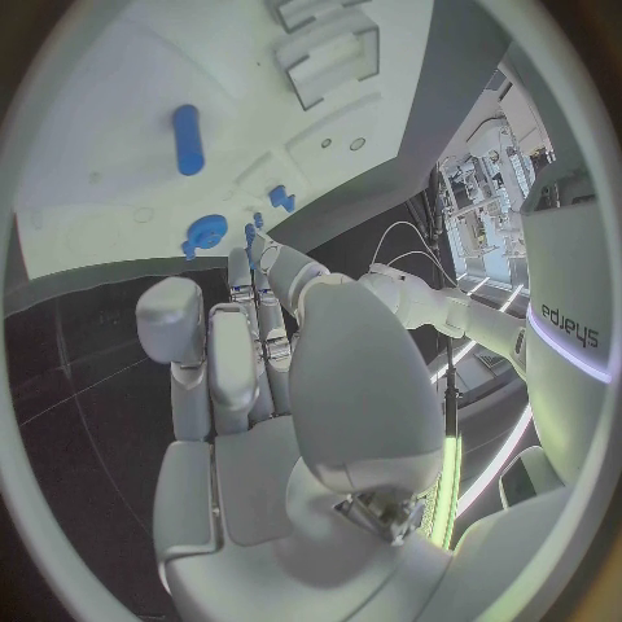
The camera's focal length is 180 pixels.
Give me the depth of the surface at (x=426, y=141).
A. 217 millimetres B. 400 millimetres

A. 217 millimetres

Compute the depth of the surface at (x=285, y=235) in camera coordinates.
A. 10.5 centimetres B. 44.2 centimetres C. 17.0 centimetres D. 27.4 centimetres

B. 44.2 centimetres

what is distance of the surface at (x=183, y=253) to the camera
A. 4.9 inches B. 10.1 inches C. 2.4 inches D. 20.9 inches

B. 10.1 inches

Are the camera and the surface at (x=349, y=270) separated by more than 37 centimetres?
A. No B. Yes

B. Yes

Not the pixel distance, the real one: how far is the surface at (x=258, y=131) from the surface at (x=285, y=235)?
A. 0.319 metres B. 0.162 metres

A. 0.319 metres

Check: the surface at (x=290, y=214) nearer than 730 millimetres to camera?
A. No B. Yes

B. Yes

